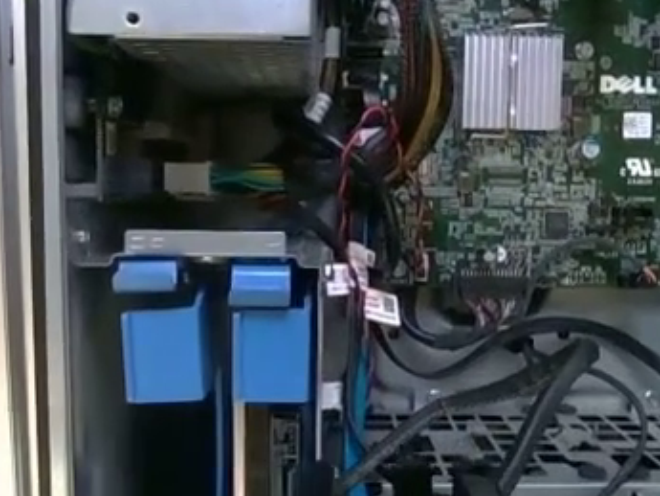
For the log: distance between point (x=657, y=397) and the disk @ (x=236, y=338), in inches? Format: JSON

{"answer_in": 9.7}

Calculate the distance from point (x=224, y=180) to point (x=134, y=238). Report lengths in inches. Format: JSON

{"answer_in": 2.7}

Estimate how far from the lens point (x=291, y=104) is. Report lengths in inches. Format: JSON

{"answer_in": 13.1}

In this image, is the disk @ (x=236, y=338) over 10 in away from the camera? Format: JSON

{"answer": false}

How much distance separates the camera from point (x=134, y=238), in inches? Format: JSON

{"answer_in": 8.2}

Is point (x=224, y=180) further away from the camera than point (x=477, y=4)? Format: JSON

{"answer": false}

